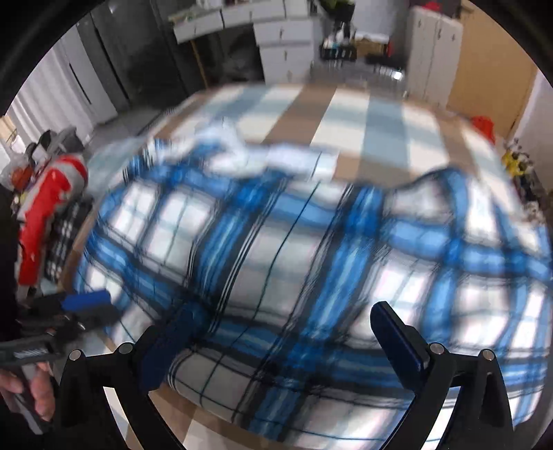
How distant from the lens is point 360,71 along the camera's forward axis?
2.194 ft

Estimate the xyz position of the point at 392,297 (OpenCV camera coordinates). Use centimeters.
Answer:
(9.5, 4.9, 16.3)

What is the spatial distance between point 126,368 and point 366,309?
0.558ft

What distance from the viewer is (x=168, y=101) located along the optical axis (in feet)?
4.410

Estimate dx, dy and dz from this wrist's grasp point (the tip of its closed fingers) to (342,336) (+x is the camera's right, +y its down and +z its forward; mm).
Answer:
(49, 44, 30)

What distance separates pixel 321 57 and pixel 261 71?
572 millimetres

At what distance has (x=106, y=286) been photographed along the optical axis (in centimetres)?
19.9

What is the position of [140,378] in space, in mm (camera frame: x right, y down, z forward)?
(-48, 47, 49)

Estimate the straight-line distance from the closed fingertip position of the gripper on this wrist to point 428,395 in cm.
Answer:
10.0

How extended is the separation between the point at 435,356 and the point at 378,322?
39mm

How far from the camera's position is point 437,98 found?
2.363ft

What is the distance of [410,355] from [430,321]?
118mm

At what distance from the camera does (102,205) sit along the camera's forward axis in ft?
0.821

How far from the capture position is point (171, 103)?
135.5 centimetres

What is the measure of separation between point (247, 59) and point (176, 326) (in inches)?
58.86

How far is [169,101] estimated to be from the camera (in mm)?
1344

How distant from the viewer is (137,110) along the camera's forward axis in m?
1.448

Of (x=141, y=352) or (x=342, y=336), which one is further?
(x=342, y=336)

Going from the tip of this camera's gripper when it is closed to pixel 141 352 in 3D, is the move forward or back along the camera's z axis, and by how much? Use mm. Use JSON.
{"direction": "back", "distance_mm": 73}

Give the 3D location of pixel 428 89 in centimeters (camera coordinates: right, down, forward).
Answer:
(76.1, -78.4, 70.6)

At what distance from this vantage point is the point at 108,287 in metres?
0.198

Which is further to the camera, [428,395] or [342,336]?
[342,336]
